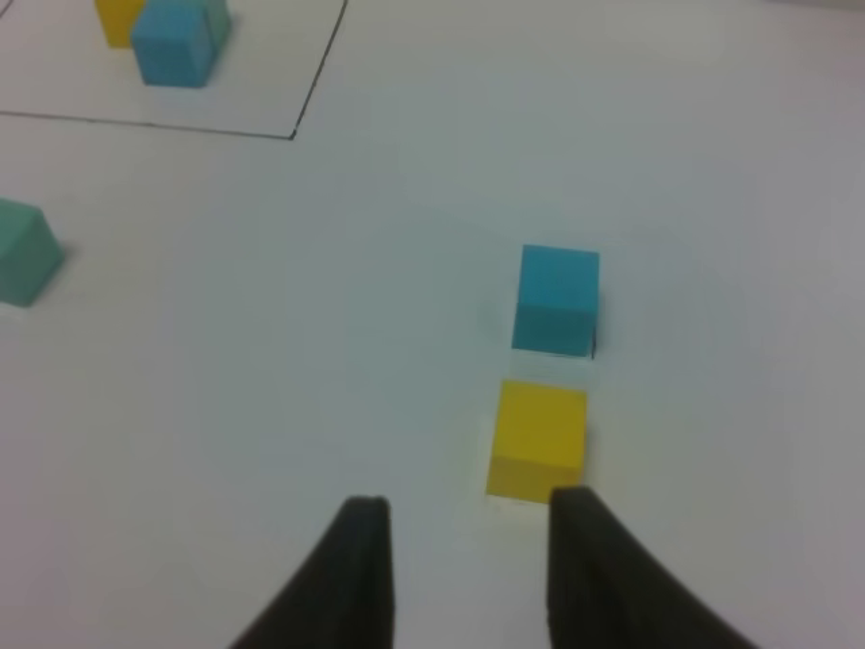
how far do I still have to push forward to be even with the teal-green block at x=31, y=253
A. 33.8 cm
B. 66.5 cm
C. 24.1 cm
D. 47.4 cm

A.

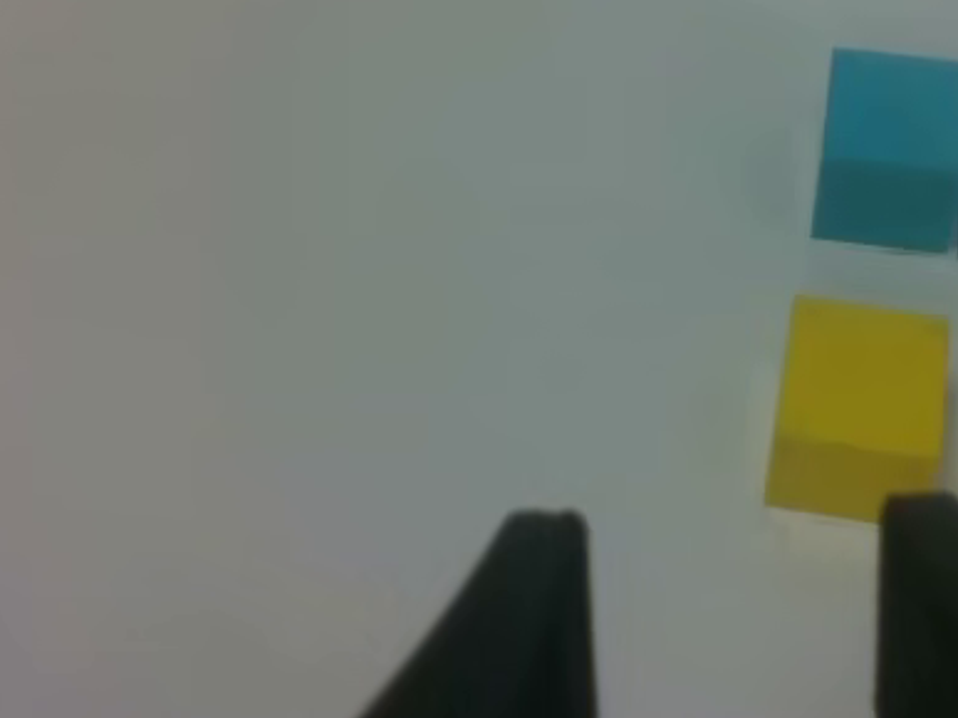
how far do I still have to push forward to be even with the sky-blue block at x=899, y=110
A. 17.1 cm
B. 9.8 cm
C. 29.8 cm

C.

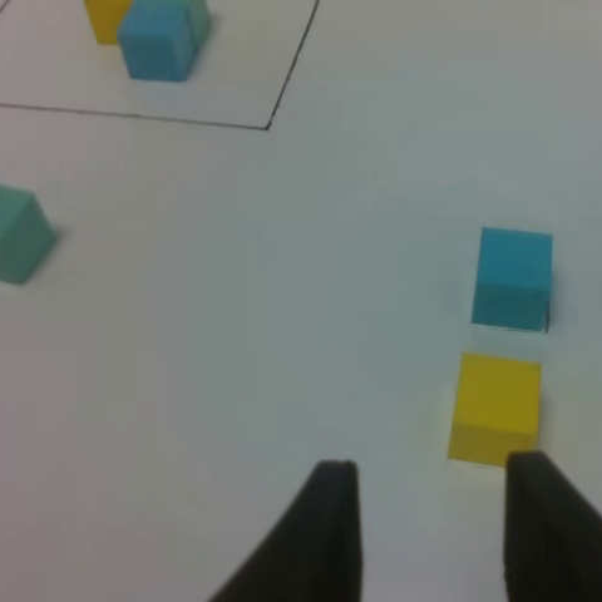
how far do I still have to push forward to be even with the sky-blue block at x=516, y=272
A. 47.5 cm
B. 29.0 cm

B.

